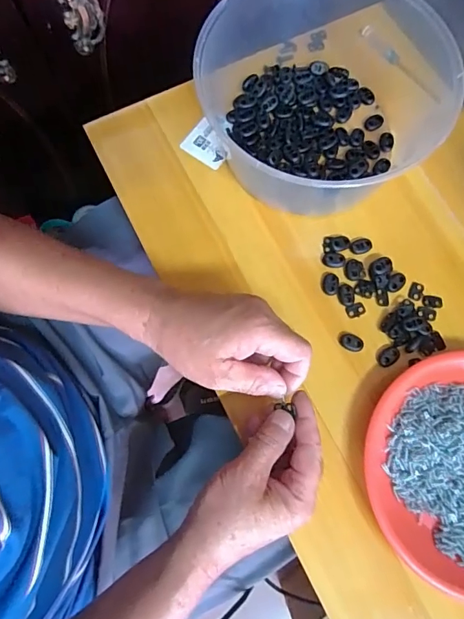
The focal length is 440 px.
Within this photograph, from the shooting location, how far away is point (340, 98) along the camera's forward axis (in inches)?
18.66

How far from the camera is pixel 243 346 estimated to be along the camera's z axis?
31.9 centimetres

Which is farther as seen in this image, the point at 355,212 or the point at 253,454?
the point at 355,212

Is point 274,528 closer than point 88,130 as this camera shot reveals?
Yes

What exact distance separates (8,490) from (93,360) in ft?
0.650

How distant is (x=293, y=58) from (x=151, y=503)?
0.512m

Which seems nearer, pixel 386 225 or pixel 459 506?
pixel 459 506

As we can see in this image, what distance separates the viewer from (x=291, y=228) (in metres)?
0.443

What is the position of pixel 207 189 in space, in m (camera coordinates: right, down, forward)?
(-0.026, -0.124, 0.450)

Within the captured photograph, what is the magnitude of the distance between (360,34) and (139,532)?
0.603 m

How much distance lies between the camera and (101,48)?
1.644 ft

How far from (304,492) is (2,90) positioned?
0.524 m

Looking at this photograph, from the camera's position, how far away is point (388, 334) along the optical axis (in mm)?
413

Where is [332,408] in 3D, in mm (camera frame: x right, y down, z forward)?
(93, 92, 402)

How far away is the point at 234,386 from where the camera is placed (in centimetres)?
33.0

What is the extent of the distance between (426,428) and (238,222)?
0.259 meters

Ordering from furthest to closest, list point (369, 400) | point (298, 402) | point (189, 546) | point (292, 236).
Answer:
1. point (292, 236)
2. point (369, 400)
3. point (298, 402)
4. point (189, 546)

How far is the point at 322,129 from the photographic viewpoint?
1.514 feet

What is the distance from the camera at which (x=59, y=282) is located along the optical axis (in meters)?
0.331

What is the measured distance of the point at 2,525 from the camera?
0.275 m

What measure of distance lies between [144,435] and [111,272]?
8.84 inches

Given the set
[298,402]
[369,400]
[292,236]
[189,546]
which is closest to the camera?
[189,546]

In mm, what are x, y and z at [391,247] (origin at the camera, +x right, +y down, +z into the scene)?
(159, -62, 432)
